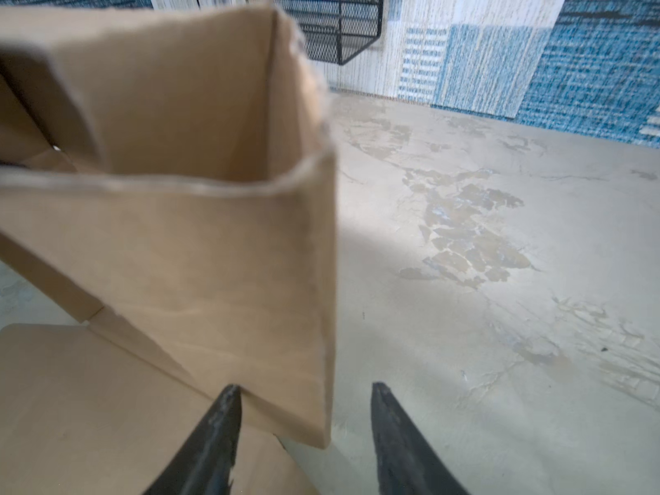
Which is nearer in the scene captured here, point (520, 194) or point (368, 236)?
point (368, 236)

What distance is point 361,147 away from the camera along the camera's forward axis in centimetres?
41.1

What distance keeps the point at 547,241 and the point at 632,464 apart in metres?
0.167

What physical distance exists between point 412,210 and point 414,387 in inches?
6.99

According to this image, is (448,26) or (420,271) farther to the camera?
(448,26)

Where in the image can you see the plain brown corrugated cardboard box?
(187,265)

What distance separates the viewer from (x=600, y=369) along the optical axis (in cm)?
20.6

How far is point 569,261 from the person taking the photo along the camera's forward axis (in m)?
0.268

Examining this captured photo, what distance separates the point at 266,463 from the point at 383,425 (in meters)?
0.123

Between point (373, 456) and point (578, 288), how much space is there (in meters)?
0.212

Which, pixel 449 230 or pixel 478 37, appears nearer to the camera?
pixel 449 230

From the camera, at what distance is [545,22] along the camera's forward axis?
0.395 metres

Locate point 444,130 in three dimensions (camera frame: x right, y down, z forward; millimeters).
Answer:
(169, -164, 433)

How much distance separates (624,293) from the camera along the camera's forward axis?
24.6 cm

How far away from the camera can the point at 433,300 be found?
0.242 m

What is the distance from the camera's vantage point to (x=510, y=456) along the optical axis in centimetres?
17.4

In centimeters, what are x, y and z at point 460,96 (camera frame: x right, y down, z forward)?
(21.9, -24.0, 49.2)

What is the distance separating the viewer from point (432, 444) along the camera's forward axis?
0.177 metres
